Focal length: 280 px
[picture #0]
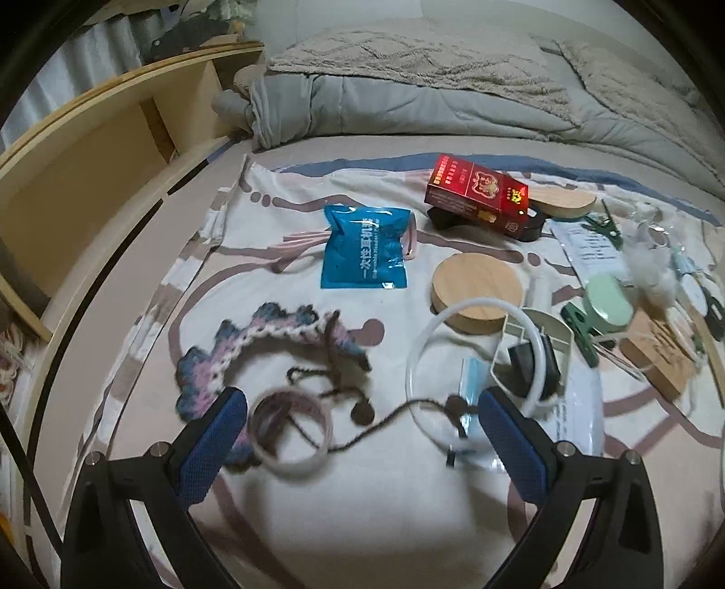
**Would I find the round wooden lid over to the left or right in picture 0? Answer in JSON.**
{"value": "right"}

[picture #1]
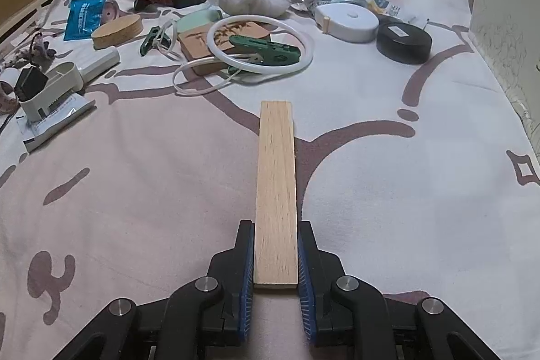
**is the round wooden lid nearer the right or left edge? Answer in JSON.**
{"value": "left"}

